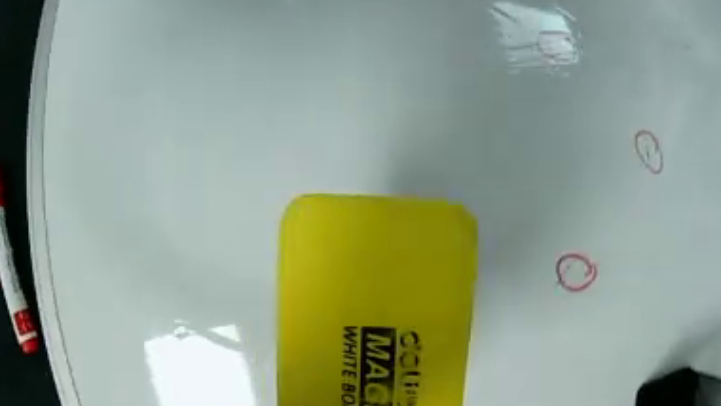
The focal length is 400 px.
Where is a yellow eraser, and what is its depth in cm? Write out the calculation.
Location: (376, 289)
Endpoints: (280, 377), (462, 385)
Size in pixels = √((462 - 280)² + (385 - 377)²) = 182 px
True size ≈ 4.5 cm
Distance = focal length · true size / size in pixels = 400 · 4.5 / 182 = 9.9 cm
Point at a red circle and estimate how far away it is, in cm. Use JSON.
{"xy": [646, 137], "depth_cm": 24.6}
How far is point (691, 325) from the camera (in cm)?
25.2
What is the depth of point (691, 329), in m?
0.252
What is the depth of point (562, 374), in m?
0.239
